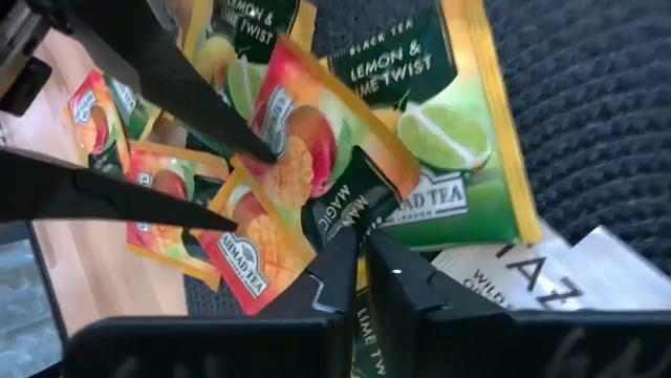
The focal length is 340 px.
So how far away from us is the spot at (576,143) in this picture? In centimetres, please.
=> 9.0 centimetres.
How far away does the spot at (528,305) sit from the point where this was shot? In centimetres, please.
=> 9.3 centimetres.
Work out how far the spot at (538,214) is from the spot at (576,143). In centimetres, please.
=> 2.1 centimetres.
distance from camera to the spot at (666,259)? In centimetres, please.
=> 8.2 centimetres.
